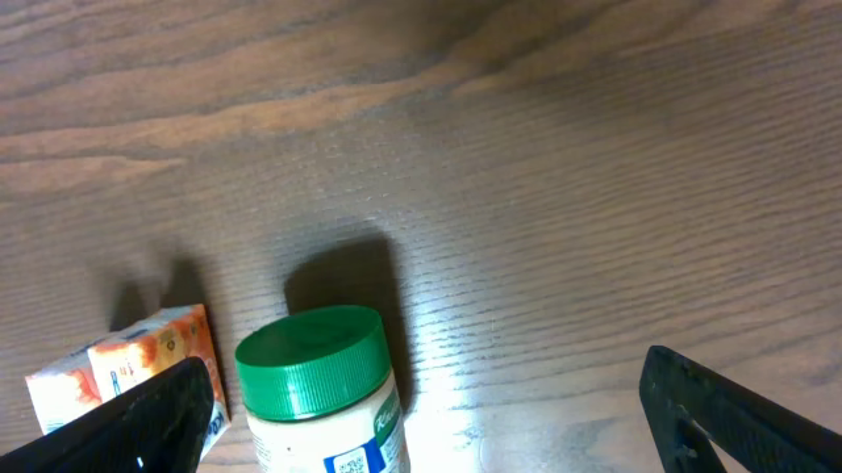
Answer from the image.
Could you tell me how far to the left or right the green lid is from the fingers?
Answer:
Approximately 4 cm to the left.
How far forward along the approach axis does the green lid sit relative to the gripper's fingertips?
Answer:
5 cm along the approach axis.
